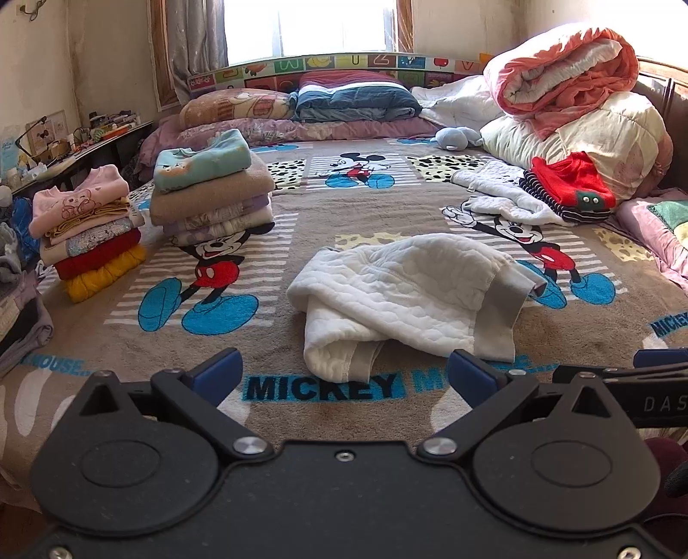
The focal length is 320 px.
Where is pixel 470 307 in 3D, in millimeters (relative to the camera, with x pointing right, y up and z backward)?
(154, -36, -375)

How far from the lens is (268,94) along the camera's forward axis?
134.6 cm

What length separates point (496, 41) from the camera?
1394mm

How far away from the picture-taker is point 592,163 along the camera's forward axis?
61.0 centimetres

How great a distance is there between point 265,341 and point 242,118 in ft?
4.193

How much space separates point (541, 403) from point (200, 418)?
95mm

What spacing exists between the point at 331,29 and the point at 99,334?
1874mm

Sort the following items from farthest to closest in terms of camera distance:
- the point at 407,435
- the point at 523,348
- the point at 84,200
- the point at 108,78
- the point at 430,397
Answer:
the point at 108,78
the point at 84,200
the point at 523,348
the point at 430,397
the point at 407,435

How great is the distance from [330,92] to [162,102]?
1.120m

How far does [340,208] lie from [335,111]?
811mm

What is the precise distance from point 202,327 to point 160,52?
1900 millimetres

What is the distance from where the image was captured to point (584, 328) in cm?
35.3

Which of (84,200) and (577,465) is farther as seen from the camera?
(84,200)

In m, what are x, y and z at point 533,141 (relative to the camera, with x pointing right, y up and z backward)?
(0.586, 0.426, -0.812)

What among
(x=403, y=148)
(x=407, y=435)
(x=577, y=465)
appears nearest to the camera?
(x=577, y=465)

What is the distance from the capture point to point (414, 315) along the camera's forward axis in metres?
0.365

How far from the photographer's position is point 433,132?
1.257 meters

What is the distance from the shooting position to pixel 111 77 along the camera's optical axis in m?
1.357

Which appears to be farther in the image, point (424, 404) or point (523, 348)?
point (523, 348)

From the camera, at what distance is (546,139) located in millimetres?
759

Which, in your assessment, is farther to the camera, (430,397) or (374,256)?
(374,256)

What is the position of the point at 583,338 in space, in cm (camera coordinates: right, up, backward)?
(32.0, -8.1, -33.9)

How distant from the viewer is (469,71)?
58.82 inches
